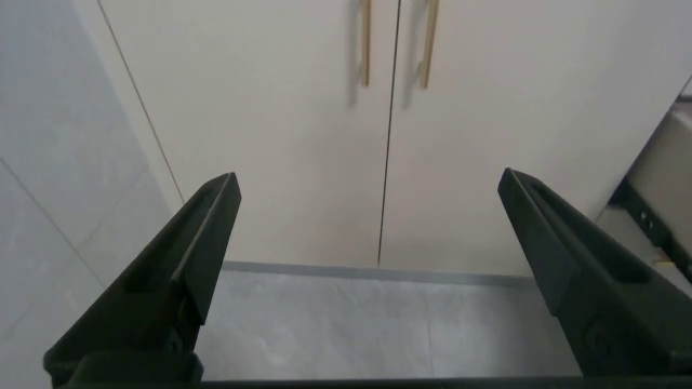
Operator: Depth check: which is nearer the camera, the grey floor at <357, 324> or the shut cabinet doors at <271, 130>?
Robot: the shut cabinet doors
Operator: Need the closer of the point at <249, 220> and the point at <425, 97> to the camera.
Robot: the point at <425, 97>
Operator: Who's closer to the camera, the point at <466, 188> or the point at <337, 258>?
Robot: the point at <466, 188>
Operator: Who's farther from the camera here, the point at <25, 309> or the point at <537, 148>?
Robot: the point at <537, 148>
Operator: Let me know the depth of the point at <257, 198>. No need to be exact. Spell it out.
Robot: six hundred fifty-eight millimetres
